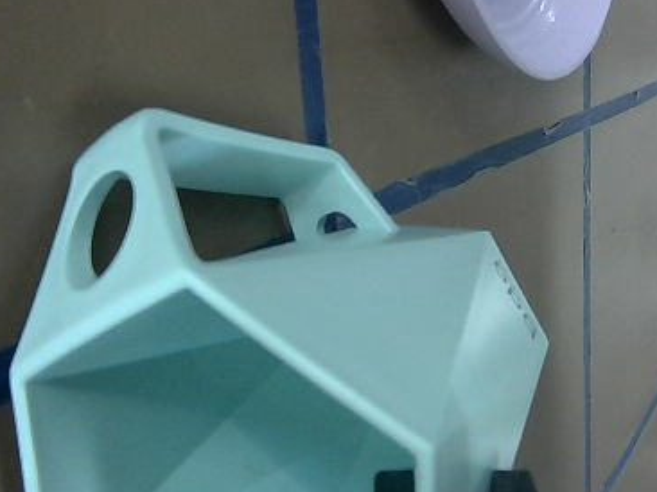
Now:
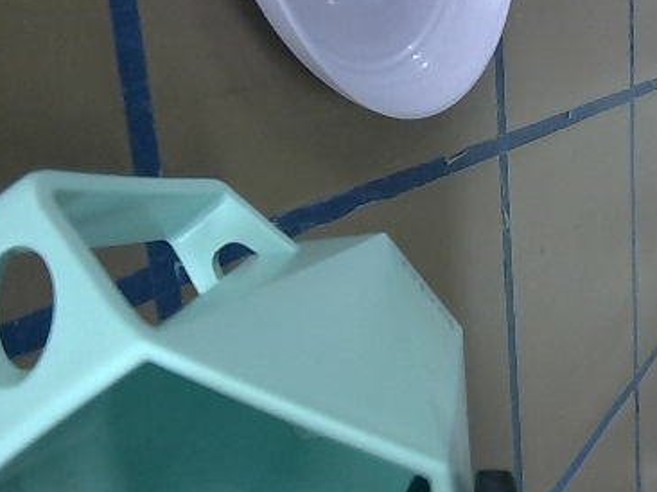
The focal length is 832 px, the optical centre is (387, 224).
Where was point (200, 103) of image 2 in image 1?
[359, 50]
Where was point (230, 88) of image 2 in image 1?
[383, 38]
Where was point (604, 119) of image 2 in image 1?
out of view
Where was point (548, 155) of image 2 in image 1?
[620, 134]
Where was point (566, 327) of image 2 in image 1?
[626, 310]
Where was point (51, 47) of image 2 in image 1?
out of view
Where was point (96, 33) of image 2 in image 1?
out of view
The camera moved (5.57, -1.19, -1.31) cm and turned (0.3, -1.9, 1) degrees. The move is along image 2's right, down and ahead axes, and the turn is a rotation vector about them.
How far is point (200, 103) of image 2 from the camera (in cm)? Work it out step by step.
Same point in image 1: (359, 50)
Lens distortion: small
Without the rotation = (359, 50) rotated by (-0.3, 1.9, -1) degrees = (384, 55)
Disparity in x = 384 - 200 = 184 px
Pixels from centre = 384 - 387 = -3 px
Depth = (focal length * move right - pixels from centre * move ahead) / disparity = (832 * 5.57 - (-3) * (-1.31)) / 184 = (4634.24 - 3.93) / 184 = 4630.31 / 184 = 25.2 cm
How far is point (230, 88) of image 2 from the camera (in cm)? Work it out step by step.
Same point in image 1: (383, 38)
Lens distortion: small
Without the rotation = (383, 38) rotated by (-0.3, 1.9, -1) degrees = (407, 42)
Disparity in x = 407 - 230 = 177 px
Pixels from centre = 407 - 387 = 20 px
Depth = (focal length * move right - pixels from centre * move ahead) / disparity = (832 * 5.57 - 20 * (-1.31)) / 177 = (4634.24 - (-26.2)) / 177 = 4660.44 / 177 = 26.3 cm
